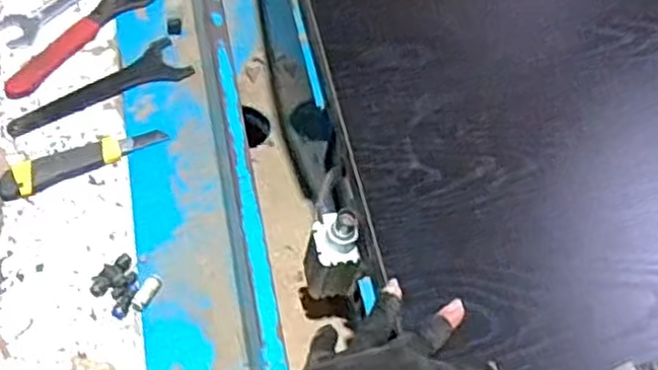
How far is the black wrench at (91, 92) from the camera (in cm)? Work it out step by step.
Edges: (7, 132), (193, 67)
Actual size across the line of sight ≈ 24.7 cm
Apparent size = √((193 − 7)² + (132 − 67)²) = 197 px
Focal length ≈ 720 px
Distance = focal length × actual size ÷ apparent size = 720 × 24.7 ÷ 197 = 90.3 cm
